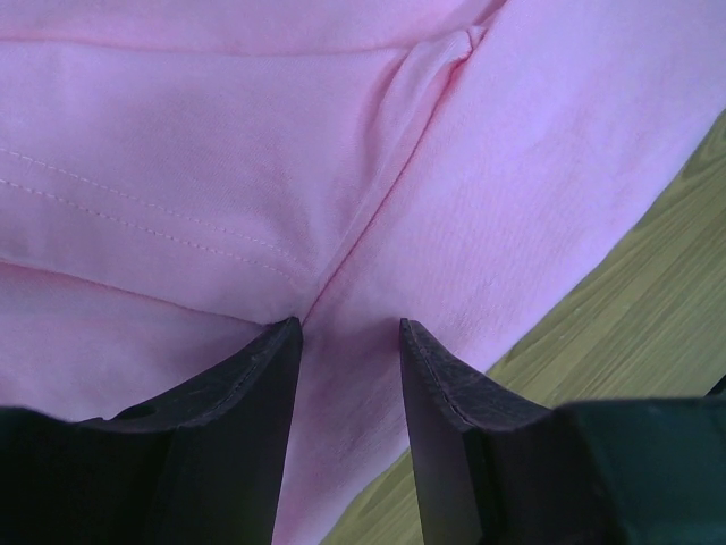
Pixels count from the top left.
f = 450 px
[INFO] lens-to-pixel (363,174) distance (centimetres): 13.3
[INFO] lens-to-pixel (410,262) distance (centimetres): 14.4
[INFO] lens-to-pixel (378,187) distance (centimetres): 13.5
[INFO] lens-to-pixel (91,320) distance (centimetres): 12.2
